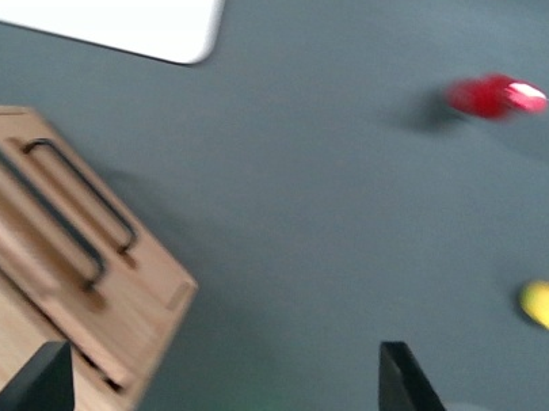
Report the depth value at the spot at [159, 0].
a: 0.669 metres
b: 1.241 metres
a
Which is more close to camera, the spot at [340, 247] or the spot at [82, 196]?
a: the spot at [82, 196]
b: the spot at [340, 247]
a
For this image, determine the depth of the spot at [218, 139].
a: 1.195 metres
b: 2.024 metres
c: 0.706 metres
c
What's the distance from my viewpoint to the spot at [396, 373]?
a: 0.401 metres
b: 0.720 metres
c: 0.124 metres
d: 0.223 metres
c
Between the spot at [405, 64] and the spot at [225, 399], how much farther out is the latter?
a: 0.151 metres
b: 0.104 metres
b
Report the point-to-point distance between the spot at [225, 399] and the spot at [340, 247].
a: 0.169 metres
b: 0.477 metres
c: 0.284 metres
c
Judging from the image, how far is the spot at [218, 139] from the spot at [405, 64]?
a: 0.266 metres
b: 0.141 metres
a
